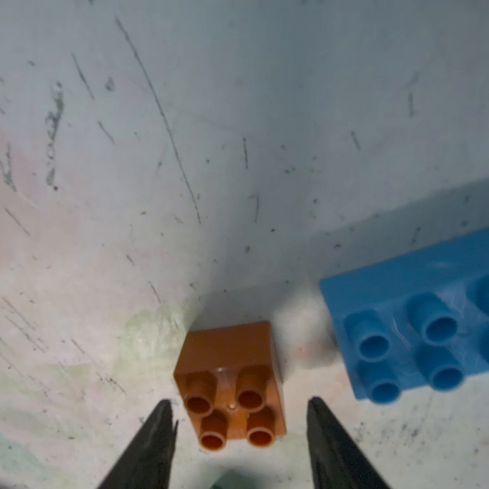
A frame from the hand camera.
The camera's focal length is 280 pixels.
Input: Working leftmost-first in the camera view, which should be grasped before the other, the brown brick at x=228, y=351 or the blue brick at x=474, y=304?
Output: The brown brick
Input: Would a small pan to the left move the blue brick at x=474, y=304 closer to the edge of the picture?
Output: Yes
